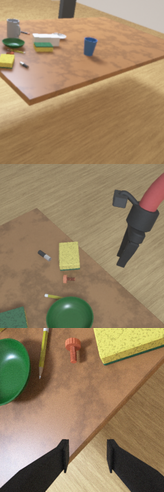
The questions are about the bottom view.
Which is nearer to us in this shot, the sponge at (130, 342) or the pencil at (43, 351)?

sponge

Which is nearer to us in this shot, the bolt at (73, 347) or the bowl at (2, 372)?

bolt

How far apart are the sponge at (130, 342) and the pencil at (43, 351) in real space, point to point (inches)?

5.7

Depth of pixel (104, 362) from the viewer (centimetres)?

22.2

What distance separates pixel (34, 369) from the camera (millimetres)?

278

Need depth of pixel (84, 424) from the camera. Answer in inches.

9.1

